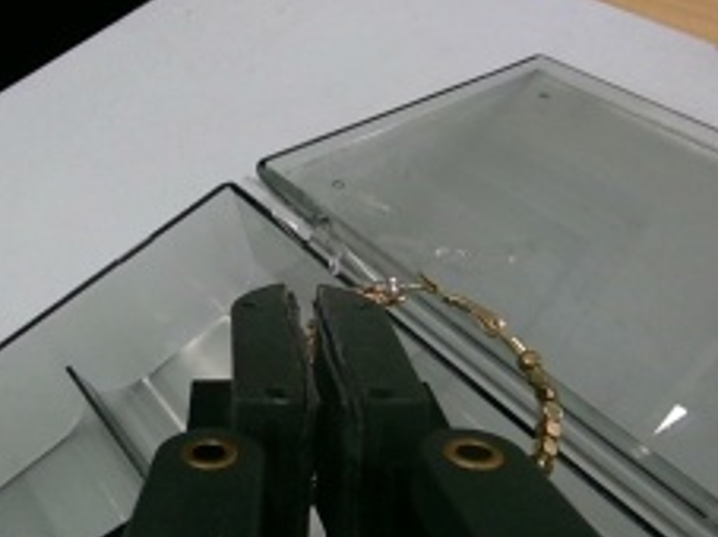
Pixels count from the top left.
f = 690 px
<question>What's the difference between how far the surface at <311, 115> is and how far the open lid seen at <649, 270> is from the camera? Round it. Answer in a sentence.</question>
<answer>The front-to-back separation from the open lid seen at <649, 270> back to the surface at <311, 115> is 2 in.</answer>
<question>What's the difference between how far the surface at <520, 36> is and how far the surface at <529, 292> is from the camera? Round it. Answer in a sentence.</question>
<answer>The front-to-back separation from the surface at <529, 292> back to the surface at <520, 36> is 3 in.</answer>
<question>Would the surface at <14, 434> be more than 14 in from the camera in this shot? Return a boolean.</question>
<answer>False</answer>
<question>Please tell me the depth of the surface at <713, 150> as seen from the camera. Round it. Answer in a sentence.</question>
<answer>The estimated depth of the surface at <713, 150> from the camera is 9 in.</answer>
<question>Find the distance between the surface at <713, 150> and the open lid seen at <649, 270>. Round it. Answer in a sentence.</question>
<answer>The estimated distance from the open lid seen at <649, 270> to the surface at <713, 150> is 2 in.</answer>
